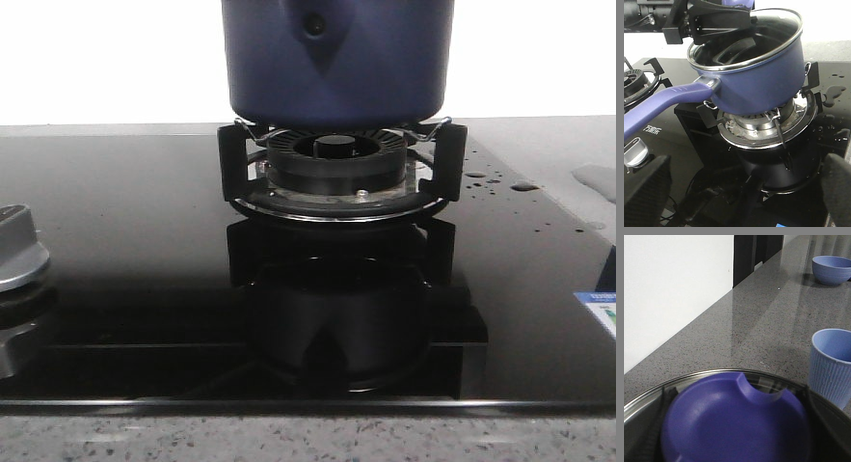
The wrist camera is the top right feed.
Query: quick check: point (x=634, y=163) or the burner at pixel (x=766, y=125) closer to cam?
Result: the burner at pixel (x=766, y=125)
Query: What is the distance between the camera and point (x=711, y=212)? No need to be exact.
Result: 304 mm
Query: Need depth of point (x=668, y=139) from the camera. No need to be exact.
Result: 450 mm
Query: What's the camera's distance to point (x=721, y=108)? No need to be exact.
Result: 329 mm
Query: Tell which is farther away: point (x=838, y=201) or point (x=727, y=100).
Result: point (x=727, y=100)
